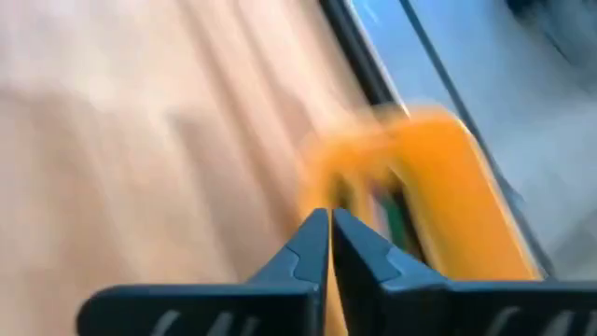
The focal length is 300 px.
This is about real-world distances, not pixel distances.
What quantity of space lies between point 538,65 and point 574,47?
37.5cm

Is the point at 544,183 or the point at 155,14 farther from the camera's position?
the point at 544,183

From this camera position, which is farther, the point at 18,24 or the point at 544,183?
the point at 544,183

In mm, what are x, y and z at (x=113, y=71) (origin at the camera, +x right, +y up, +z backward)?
(-143, 73, -224)

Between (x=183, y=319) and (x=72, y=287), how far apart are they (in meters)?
0.201

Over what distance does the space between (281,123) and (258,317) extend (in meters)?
0.236

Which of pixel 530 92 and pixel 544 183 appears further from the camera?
pixel 530 92

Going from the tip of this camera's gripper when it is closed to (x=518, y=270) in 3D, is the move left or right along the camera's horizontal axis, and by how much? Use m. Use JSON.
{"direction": "right", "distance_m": 0.154}

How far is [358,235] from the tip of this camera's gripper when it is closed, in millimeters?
28

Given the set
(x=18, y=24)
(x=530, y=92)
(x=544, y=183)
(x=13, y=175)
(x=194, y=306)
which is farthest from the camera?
(x=530, y=92)

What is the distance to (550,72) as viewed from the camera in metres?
2.040

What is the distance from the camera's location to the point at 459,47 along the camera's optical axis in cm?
176.5

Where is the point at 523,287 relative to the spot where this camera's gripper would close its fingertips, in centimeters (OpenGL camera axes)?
(1.5, 0.5, 7.4)

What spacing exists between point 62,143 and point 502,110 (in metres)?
2.058

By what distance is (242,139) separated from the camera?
248mm

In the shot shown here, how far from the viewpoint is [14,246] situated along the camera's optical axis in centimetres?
17.8

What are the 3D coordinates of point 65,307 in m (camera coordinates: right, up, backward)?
(-0.142, -0.082, -0.179)

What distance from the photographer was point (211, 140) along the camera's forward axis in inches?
9.36

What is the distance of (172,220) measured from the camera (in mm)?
212

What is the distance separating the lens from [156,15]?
9.79 inches

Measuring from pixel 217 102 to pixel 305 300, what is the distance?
236 millimetres

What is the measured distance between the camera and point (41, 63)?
0.684 feet

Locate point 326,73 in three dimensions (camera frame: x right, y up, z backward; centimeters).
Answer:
(2.1, 9.4, -29.7)

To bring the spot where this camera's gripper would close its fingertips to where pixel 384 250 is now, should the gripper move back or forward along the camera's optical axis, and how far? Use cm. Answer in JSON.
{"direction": "back", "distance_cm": 3.7}

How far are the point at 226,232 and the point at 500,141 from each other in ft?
6.090

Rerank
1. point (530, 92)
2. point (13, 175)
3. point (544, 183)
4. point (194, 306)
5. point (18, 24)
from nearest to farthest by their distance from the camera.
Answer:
point (194, 306), point (13, 175), point (18, 24), point (544, 183), point (530, 92)

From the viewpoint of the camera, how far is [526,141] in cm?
175.6
